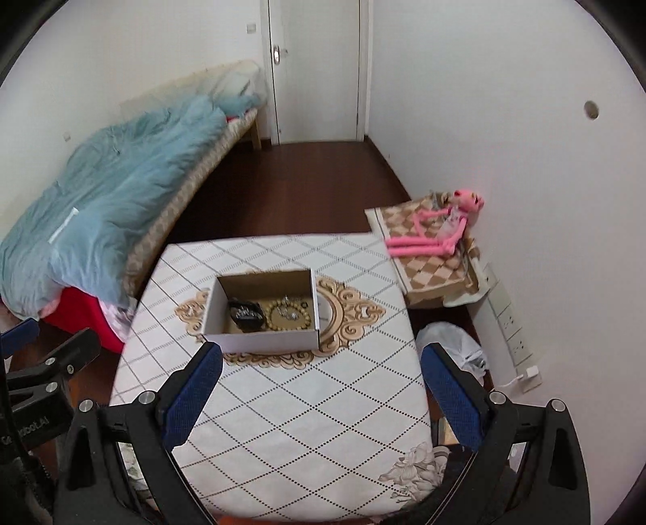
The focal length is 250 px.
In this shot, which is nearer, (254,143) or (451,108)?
(451,108)

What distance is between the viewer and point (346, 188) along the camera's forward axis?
1.64m

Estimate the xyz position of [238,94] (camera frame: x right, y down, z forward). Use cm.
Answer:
(-71.7, -155.9, 165.7)

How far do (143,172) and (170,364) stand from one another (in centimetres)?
70.1

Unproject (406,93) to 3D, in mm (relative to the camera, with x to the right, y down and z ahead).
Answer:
(509, -1080, 1127)

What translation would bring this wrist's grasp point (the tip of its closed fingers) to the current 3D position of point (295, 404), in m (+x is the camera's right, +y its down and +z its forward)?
(-0.040, 0.161, 0.211)

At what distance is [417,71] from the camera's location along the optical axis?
91.4cm

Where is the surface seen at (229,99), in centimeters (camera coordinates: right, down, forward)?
(-74.8, -142.0, 155.8)

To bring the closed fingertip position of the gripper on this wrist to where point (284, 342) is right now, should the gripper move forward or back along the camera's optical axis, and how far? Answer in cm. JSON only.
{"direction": "forward", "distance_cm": 24.1}

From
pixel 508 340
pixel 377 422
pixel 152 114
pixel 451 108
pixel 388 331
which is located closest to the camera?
pixel 377 422

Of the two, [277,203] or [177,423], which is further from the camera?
[277,203]

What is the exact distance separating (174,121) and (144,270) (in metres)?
1.38

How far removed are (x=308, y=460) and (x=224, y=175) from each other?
2048 millimetres

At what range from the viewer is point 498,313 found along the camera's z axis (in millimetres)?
662

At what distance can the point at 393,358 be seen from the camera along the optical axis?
0.39m

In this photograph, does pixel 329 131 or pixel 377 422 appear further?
pixel 329 131

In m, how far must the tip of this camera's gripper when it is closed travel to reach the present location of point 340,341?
0.30

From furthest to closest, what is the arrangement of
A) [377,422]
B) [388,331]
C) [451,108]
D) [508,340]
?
[451,108] > [508,340] > [388,331] > [377,422]

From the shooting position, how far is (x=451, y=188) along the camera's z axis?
0.91 m

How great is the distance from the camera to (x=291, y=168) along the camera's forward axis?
186.7 cm

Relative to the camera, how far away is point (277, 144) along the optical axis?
2.27m

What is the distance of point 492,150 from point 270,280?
0.78 metres

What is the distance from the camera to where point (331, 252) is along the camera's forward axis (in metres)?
0.56

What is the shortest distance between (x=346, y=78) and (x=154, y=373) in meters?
2.50

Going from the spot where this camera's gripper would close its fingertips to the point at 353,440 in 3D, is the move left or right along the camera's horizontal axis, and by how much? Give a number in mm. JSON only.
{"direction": "right", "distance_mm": 46}

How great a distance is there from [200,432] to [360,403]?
0.847 feet

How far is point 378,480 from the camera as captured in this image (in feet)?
0.84
